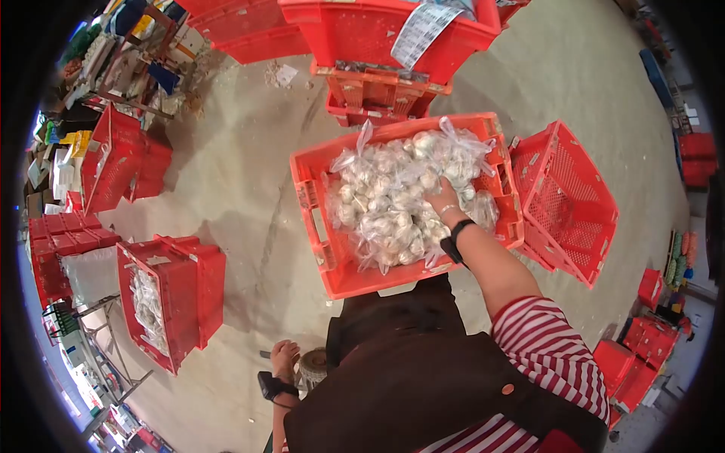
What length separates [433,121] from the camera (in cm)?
57.4

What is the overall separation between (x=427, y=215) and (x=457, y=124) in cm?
30.8

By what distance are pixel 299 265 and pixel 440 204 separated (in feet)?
2.960

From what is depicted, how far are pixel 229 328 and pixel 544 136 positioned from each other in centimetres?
192.6

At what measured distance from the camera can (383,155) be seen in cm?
61.3

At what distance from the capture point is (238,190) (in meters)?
1.124

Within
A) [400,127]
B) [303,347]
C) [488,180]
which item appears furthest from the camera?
[303,347]

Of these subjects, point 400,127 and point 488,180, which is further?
point 488,180

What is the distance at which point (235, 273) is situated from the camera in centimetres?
115.9

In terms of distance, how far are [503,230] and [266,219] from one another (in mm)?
1093

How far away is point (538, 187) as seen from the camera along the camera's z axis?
1.906 feet

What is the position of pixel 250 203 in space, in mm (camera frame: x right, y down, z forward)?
(-654, -137, 1128)

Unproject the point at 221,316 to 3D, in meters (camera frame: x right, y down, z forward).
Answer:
(-0.944, 0.552, 1.160)

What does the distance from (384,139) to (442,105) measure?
76.5 cm

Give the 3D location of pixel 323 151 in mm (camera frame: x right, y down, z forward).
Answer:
(-132, -212, 608)

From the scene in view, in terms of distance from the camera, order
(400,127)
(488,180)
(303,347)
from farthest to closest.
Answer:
(303,347)
(488,180)
(400,127)

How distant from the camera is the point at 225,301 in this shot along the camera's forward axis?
116.6cm

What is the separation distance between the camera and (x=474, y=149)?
2.084 feet

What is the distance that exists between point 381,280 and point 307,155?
0.411m

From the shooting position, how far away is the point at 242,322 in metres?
1.179

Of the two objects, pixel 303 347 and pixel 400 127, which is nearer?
pixel 400 127

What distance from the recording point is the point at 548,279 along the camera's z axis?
1186mm
